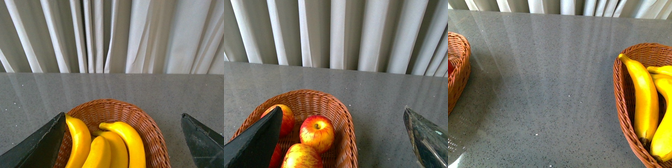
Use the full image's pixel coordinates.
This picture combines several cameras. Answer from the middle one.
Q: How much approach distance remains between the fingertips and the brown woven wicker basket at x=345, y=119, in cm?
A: 16.3 centimeters
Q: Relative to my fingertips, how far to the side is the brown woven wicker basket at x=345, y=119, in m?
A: right 0.029 meters
